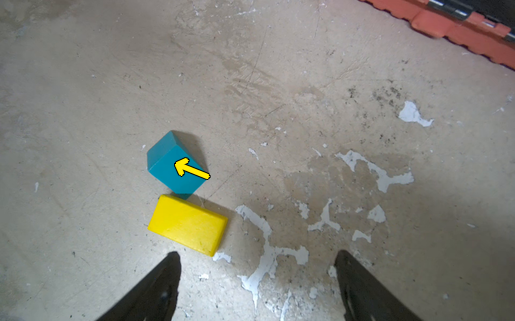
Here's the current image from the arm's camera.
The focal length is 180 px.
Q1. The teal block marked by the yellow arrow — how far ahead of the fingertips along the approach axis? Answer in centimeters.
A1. Approx. 7.0cm.

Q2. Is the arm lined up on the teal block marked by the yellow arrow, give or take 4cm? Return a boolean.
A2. False

